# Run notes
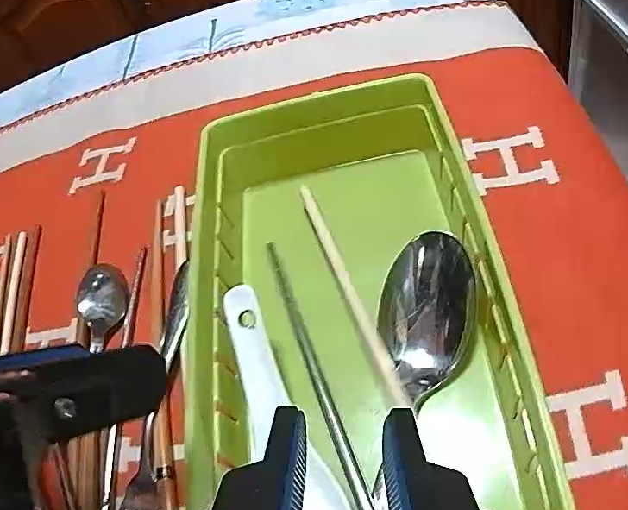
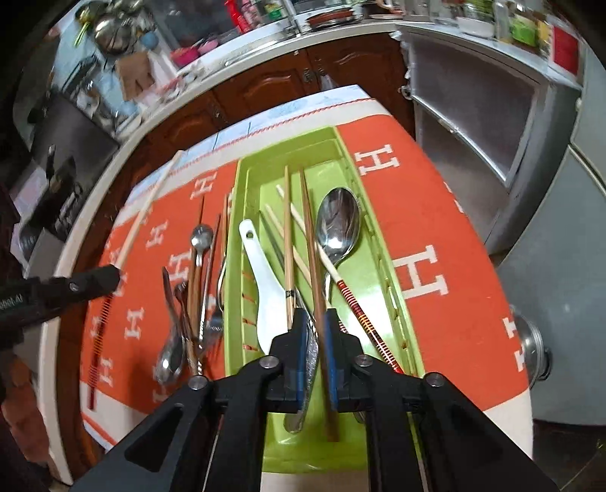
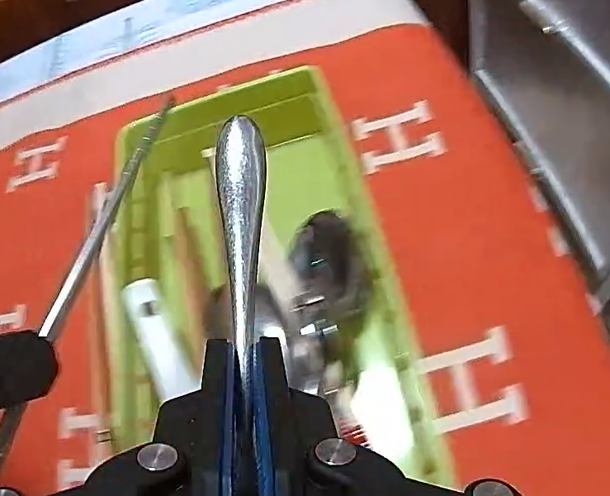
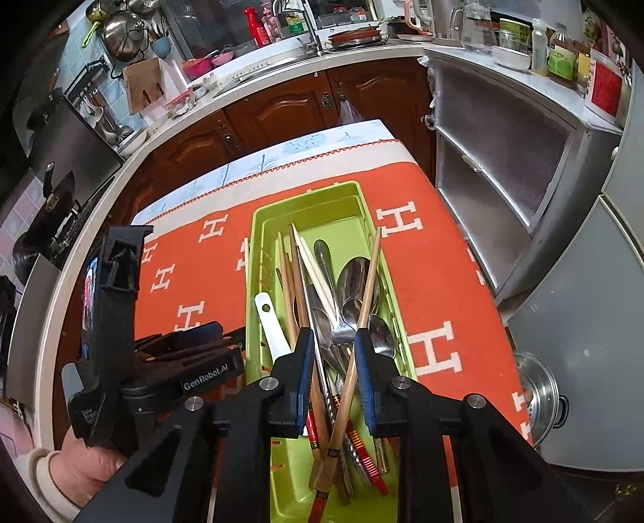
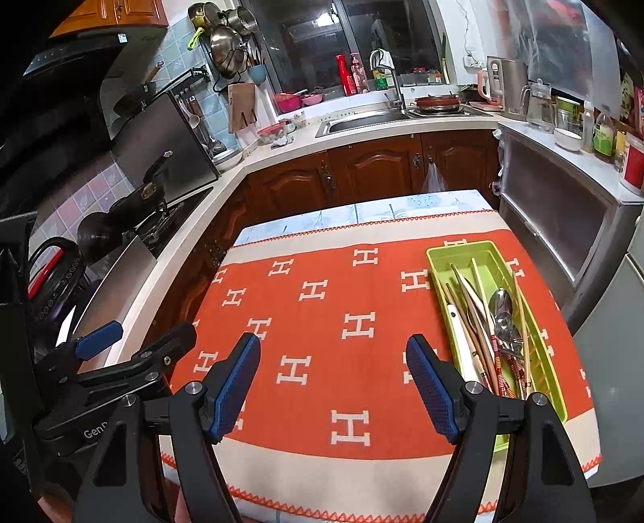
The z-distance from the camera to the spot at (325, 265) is 47.6 cm.
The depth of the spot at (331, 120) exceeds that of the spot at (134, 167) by 45.3 cm.
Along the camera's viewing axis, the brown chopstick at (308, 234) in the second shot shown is 20.2 cm out.
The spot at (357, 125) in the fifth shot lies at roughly 92.7 cm from the camera.
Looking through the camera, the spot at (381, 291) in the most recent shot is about 39.5 cm away.
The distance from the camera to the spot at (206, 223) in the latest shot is 64.2 cm.
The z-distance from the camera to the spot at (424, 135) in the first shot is 27.4 cm.
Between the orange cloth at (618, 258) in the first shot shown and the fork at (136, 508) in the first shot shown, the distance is 24.7 cm.
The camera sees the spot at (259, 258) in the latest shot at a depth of 55.8 cm.
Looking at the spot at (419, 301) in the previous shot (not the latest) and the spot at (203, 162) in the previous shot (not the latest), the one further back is the spot at (203, 162) in the previous shot (not the latest).
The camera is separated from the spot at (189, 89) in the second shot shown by 61.5 cm.
